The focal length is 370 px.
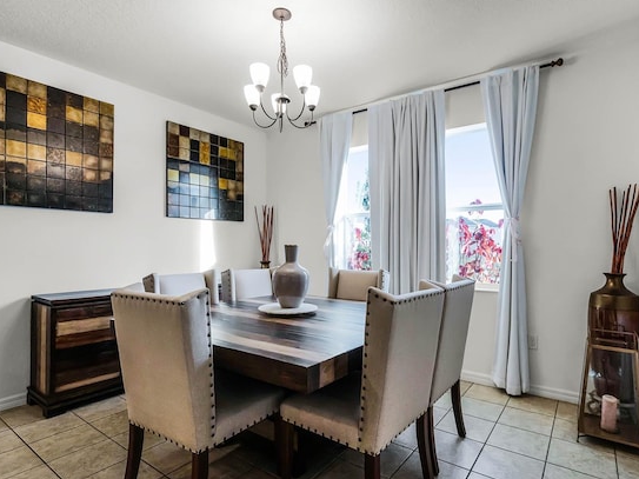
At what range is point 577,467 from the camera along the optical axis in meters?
1.85

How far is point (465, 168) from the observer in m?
3.32

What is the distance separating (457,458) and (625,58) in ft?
9.35

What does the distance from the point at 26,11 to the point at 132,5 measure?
2.25 ft

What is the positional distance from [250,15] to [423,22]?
1.10m

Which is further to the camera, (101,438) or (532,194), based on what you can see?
(532,194)

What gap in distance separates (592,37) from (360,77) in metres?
1.69

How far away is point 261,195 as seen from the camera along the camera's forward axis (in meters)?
4.74

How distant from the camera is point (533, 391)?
110 inches

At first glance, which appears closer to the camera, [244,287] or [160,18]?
[160,18]

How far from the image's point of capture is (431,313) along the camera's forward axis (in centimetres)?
156

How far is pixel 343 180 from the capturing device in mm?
4032

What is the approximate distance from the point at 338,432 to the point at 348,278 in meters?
1.62

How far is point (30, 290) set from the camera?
115 inches

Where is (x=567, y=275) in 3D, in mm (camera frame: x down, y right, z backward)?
(274, 1862, -2674)

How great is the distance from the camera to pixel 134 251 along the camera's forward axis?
3.52 metres

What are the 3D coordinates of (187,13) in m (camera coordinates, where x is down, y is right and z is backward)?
(-1.39, -0.81, -2.37)

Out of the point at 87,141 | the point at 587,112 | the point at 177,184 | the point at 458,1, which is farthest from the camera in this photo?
the point at 177,184

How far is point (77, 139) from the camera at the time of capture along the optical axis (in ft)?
10.3

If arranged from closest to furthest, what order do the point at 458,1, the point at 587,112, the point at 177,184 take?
the point at 458,1 < the point at 587,112 < the point at 177,184

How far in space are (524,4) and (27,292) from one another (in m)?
3.90

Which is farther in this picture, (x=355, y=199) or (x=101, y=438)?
(x=355, y=199)

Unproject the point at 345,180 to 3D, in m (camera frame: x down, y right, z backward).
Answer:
(-0.64, 0.29, -4.08)
